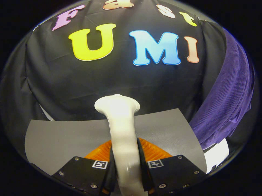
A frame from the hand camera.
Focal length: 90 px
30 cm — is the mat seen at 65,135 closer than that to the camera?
Yes
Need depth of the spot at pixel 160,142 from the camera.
Around 16 cm
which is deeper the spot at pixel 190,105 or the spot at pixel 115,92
The spot at pixel 190,105
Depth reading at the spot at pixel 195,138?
Around 15 cm
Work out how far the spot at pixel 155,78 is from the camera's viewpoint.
Around 63 cm
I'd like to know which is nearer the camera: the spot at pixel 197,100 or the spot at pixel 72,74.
The spot at pixel 72,74
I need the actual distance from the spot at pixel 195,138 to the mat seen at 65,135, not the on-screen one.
Around 31 cm
